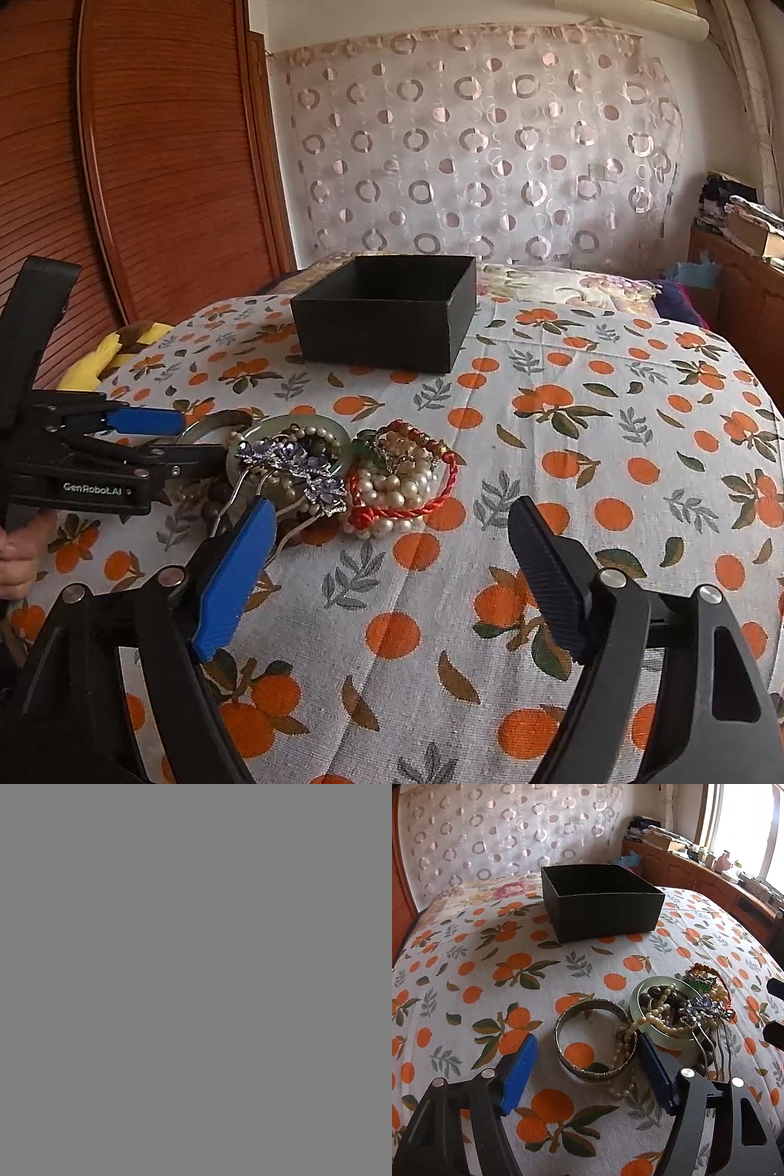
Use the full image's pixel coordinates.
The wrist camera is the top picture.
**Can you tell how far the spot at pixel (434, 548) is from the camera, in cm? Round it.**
16 cm

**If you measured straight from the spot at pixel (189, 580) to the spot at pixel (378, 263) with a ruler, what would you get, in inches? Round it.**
14 in

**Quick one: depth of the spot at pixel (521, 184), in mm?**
1721 mm

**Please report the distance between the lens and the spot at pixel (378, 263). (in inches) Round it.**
14 in

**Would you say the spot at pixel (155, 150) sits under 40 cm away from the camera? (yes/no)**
no

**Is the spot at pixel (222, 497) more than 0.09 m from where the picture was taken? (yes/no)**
yes

